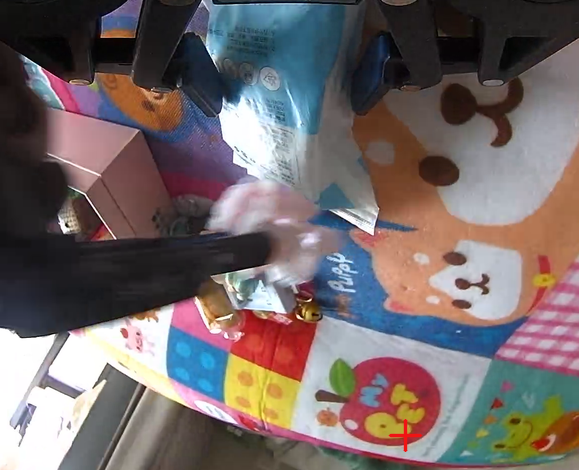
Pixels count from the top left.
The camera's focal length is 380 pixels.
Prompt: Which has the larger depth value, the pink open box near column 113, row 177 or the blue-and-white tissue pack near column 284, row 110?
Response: pink open box

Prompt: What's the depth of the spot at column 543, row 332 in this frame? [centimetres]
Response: 27.2

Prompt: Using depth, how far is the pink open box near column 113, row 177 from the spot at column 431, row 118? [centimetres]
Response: 21.7

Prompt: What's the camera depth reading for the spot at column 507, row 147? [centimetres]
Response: 15.2

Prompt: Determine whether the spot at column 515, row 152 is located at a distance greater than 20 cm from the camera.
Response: Nope

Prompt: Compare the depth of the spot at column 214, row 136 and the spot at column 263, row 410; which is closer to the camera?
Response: spot at column 214, row 136

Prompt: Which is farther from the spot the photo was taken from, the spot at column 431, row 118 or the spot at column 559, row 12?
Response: spot at column 431, row 118

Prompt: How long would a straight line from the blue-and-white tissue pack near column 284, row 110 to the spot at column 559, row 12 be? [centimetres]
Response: 9.1

